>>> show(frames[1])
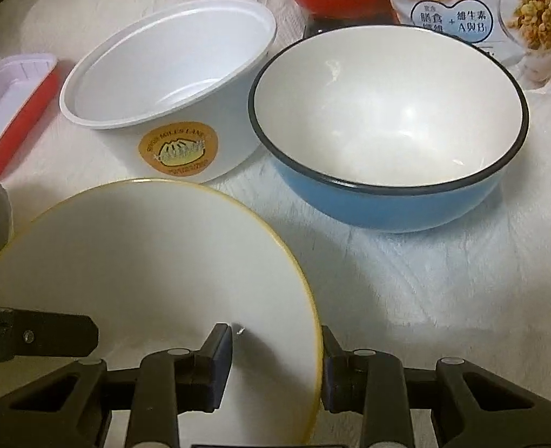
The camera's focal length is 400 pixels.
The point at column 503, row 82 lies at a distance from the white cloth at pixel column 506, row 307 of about 11.9 centimetres.
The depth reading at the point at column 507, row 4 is 22.0 centimetres.
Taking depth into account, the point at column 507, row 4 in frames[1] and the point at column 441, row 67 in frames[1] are 9.2 centimetres apart.
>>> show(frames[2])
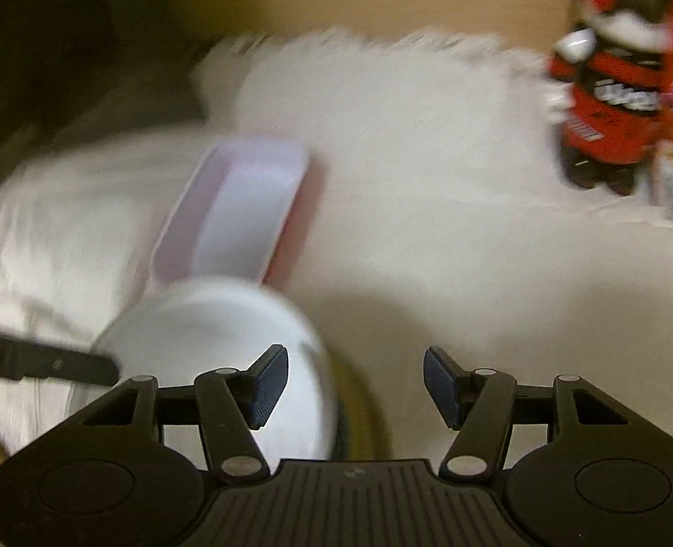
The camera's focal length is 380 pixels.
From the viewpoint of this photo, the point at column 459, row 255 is 30.6 centimetres away.
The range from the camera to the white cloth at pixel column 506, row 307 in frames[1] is 18.1 centimetres.
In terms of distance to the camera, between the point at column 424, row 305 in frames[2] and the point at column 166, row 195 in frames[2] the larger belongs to the point at column 166, row 195 in frames[2].
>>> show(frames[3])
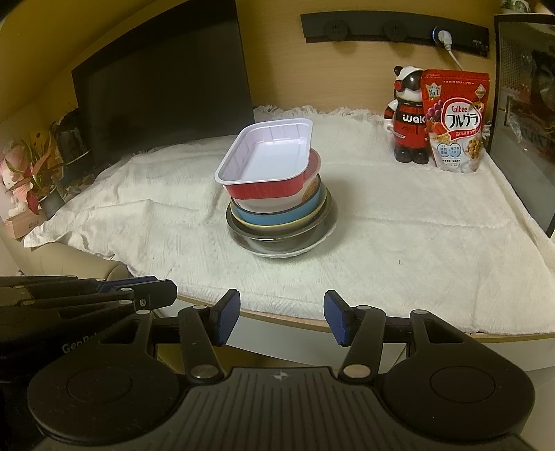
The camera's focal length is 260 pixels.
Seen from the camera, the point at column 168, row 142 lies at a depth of 69.2 centimetres.
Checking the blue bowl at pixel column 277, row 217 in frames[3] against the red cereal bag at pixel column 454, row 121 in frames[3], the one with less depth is the blue bowl.
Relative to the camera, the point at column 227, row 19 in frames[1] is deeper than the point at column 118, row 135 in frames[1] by 5.6 centimetres.
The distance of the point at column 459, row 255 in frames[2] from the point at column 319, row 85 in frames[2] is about 22.8 centimetres.
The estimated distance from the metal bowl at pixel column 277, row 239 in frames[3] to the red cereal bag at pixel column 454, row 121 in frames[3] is 51.0 centimetres.
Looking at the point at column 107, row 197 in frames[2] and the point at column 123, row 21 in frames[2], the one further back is the point at column 107, row 197 in frames[2].
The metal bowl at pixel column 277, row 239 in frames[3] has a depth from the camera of 34.9 centimetres.
